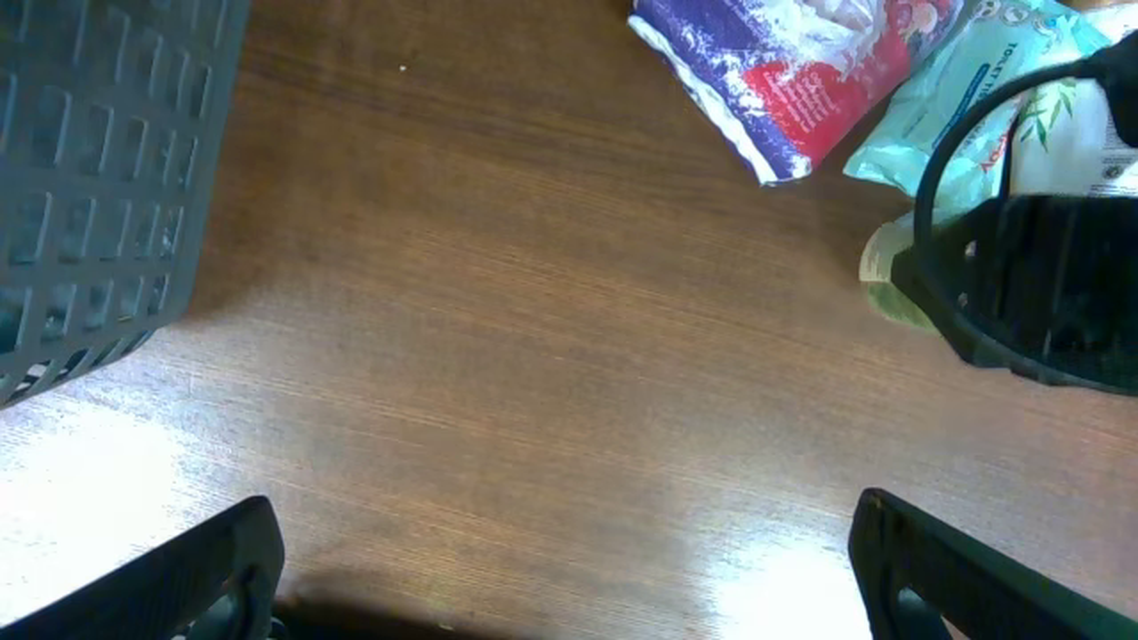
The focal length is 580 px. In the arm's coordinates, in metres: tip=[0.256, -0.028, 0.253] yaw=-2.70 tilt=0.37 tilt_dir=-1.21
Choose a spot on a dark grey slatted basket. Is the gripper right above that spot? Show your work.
Dark grey slatted basket: at (116, 64)
Spot straight below the gripper: (554, 340)
Gap right in the picture ~ -0.178 m
Gap up in the picture ~ 0.123 m
Picture right, in the arm's axes = (cos(yaw), sin(yaw)) = (cos(-2.70), sin(-2.70)) = (-0.904, -0.427)
Picture up, in the arm's axes = (-sin(yaw), cos(yaw)) = (0.427, -0.904)
Move = gap right * picture right + gap up * picture up = -0.178 * (-0.904, -0.427) + 0.123 * (0.427, -0.904) = (0.213, -0.035) m
New position = tip + move = (0.256, -0.028) + (0.213, -0.035) = (0.469, -0.063) m
Length of the move = sqrt(0.213**2 + (-0.035)**2) = 0.216 m
Lined up (within 0.02 m)? 0.216 >= 0.02, so no
